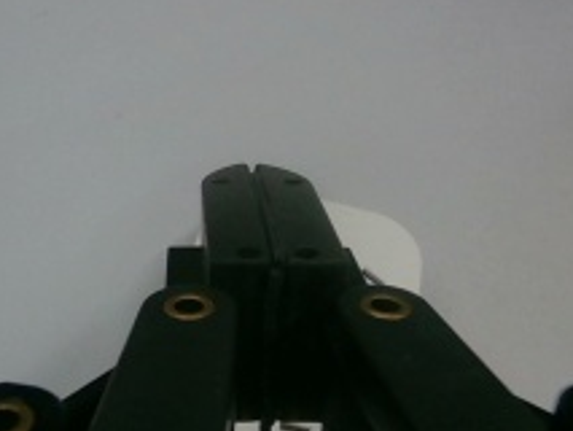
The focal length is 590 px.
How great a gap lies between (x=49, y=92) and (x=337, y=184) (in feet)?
0.431

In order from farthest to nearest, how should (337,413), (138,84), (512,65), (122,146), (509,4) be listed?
(509,4) → (512,65) → (138,84) → (122,146) → (337,413)

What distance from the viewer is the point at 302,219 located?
0.097 m

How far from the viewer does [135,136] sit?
0.240m

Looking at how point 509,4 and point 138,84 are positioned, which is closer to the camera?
point 138,84

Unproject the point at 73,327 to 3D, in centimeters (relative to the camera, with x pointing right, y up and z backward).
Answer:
(-7.1, -3.7, -18.6)

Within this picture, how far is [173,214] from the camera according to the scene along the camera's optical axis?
0.219 m

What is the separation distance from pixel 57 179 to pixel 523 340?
0.180 m

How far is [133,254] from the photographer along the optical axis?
206 mm

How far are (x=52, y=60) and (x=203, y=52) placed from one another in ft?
0.230

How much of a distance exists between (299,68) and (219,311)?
8.53 inches

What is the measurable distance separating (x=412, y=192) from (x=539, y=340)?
0.070 m

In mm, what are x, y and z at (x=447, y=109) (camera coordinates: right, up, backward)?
(70, 46, -271)

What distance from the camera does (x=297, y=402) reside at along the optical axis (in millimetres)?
87

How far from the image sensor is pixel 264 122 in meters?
0.253

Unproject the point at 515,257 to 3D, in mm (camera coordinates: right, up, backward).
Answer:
(83, -16, -228)

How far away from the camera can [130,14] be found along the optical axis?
0.286 metres

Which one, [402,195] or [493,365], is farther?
[402,195]

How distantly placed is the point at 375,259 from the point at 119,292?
86mm

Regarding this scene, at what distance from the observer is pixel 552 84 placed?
0.288 meters

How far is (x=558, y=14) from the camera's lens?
32.2cm

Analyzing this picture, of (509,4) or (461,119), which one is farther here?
(509,4)

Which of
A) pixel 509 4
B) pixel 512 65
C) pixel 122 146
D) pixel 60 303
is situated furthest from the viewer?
pixel 509 4
